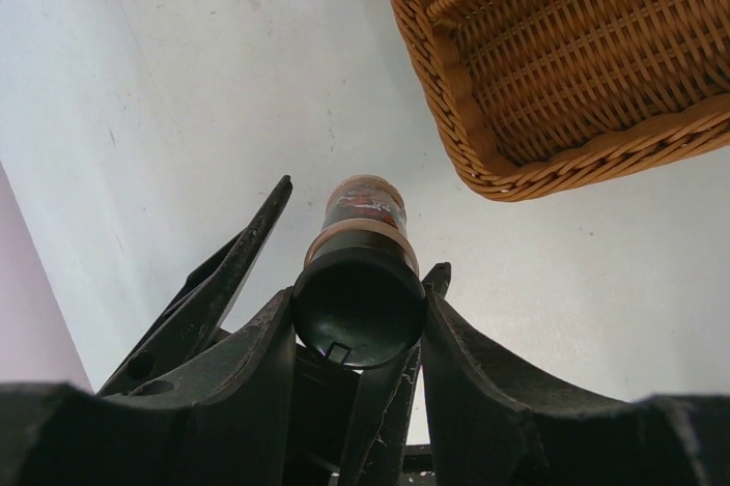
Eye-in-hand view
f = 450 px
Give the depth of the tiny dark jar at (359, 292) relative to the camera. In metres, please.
0.129m
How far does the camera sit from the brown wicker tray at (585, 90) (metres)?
0.279m
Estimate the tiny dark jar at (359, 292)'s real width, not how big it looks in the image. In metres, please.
0.034m
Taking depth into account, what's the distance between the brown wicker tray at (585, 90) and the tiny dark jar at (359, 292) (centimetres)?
23.4cm
